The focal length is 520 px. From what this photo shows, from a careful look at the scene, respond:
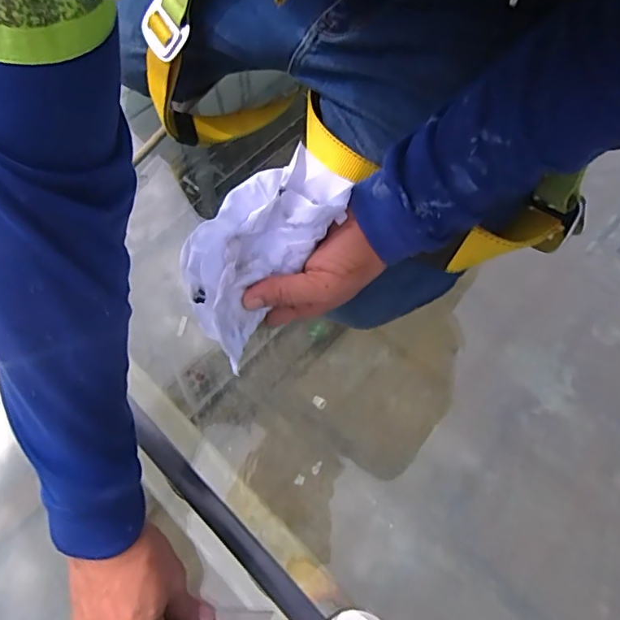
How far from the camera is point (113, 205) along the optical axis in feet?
0.904

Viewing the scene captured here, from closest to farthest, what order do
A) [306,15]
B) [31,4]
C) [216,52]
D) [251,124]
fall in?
1. [31,4]
2. [306,15]
3. [216,52]
4. [251,124]

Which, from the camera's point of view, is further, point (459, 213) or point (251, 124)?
point (251, 124)

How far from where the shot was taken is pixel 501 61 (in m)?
0.329

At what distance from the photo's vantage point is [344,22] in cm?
41.1

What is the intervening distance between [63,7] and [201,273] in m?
0.207

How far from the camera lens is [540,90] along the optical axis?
30.7 cm

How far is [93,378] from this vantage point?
307 mm

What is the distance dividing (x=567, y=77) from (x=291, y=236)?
193 millimetres

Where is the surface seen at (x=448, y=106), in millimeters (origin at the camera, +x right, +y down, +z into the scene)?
(92, -142, 352)

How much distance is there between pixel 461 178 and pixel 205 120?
14.93 inches

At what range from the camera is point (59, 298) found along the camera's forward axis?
26.6 cm

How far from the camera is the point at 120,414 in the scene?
0.343 meters

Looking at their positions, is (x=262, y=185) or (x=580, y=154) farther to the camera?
(x=262, y=185)

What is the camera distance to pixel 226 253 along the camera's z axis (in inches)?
14.13

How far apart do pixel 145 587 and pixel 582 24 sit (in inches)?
17.18

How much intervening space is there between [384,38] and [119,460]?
368mm

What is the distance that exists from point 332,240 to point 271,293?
58 millimetres

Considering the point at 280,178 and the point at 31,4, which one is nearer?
the point at 31,4

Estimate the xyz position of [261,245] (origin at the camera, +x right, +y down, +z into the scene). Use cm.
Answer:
(-3.7, -5.0, 37.4)

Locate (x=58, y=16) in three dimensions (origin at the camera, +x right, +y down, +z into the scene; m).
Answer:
(-0.100, -0.118, 0.186)

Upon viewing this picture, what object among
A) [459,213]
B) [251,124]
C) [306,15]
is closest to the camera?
[459,213]

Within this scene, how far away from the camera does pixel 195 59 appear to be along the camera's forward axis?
49.2 centimetres
